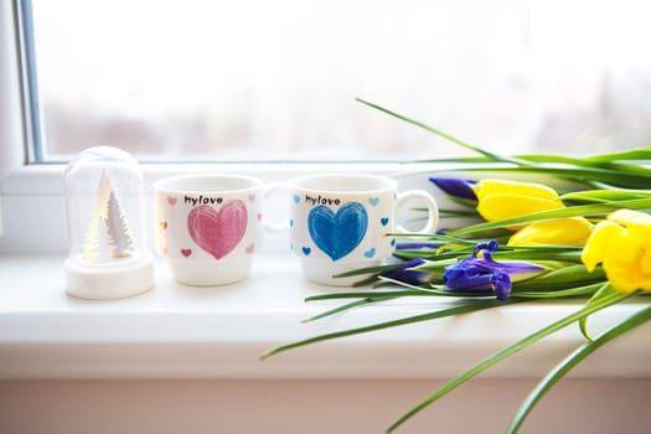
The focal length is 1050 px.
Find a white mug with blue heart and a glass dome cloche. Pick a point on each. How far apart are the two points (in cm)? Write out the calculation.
White mug with blue heart: at (347, 222), depth ≈ 75.8 cm
Glass dome cloche: at (106, 226), depth ≈ 79.3 cm
Offset across the image ≈ 18.3 cm
Depth offset = 79.3 - 75.8 = 3.5 cm
Distance = sqrt(offset across the image^2 + depth offset^2) = sqrt(18.3^2 + 3.5^2) = 18.6 cm
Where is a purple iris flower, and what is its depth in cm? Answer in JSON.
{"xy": [485, 273], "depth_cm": 71.5}
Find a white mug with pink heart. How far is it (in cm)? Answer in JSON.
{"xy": [208, 226], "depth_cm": 76.3}
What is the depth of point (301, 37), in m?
0.892
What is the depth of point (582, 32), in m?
0.905
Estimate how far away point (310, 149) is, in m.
0.918
